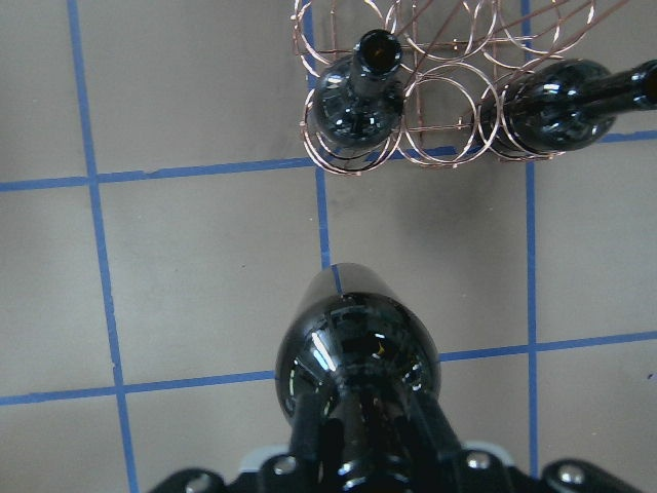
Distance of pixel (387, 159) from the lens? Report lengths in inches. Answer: approx. 21 inches
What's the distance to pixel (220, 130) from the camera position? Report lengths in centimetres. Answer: approx. 51 centimetres
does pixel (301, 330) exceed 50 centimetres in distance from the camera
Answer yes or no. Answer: no
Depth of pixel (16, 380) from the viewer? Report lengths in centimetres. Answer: approx. 53 centimetres
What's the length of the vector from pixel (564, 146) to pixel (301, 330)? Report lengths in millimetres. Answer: approx. 280 millimetres
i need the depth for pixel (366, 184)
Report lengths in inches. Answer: approx. 21 inches
